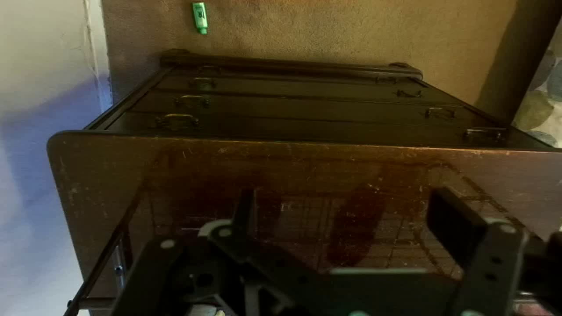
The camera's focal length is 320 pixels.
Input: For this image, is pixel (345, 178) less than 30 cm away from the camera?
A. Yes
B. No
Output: B. No
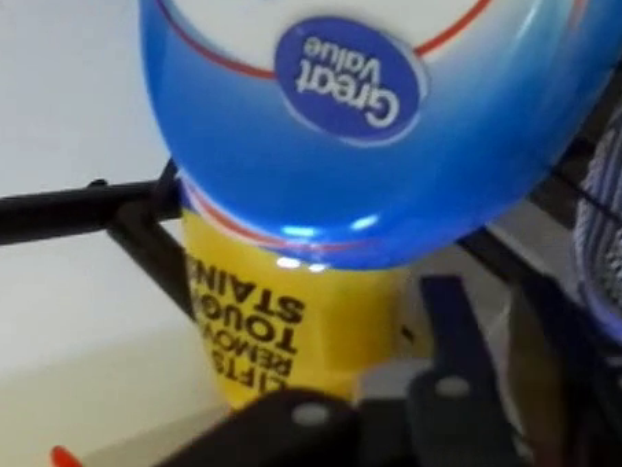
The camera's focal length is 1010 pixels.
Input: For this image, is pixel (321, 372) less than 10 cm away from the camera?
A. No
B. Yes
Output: A. No
